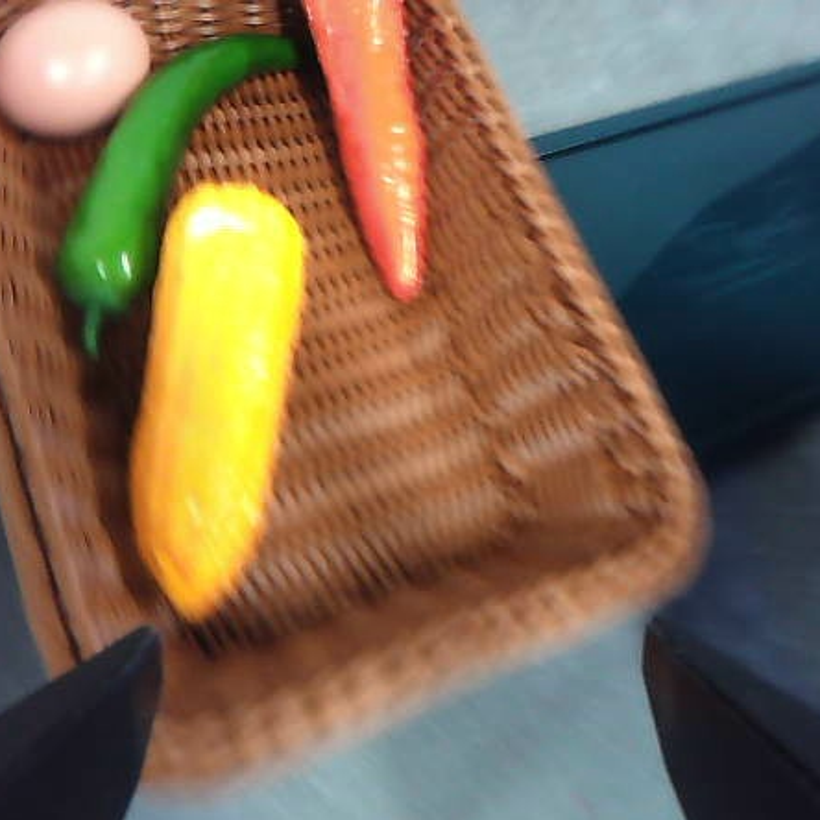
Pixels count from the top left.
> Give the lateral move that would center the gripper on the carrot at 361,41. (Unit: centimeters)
About 1.7 cm left, I think.
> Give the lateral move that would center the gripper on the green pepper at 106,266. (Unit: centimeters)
About 10.0 cm left, I think.
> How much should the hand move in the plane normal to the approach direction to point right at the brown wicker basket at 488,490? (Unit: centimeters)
You'd move 3.0 cm right and 5.4 cm down.
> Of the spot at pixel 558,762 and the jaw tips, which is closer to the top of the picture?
The jaw tips are closer to the top edge than the spot at pixel 558,762.
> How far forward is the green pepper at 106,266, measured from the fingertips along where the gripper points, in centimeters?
Around 17.8 cm to go.
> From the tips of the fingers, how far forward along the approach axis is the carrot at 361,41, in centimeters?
Approx. 23.9 cm.
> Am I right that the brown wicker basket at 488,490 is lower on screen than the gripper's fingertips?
No.
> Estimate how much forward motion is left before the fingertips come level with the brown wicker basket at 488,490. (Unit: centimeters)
The brown wicker basket at 488,490: 17.9 cm.
